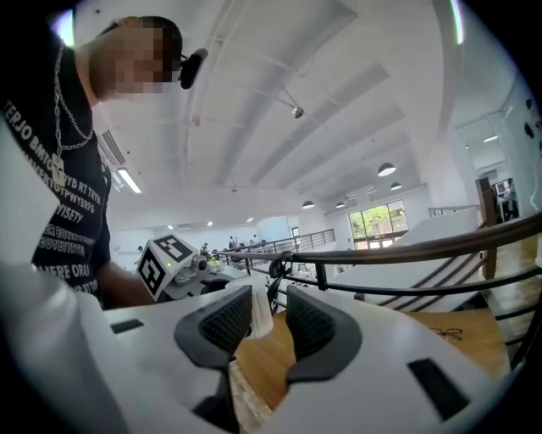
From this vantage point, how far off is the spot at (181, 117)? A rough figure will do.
160 cm.
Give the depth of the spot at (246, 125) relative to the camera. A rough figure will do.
244 cm.
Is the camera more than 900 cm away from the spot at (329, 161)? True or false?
False.
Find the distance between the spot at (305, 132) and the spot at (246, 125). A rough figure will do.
157 cm.
